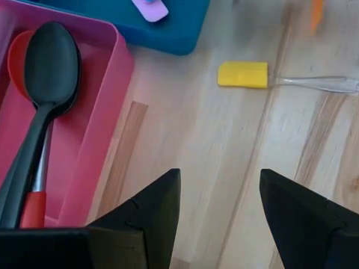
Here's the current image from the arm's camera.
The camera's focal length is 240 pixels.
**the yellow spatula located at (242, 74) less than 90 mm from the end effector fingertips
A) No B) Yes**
A) No

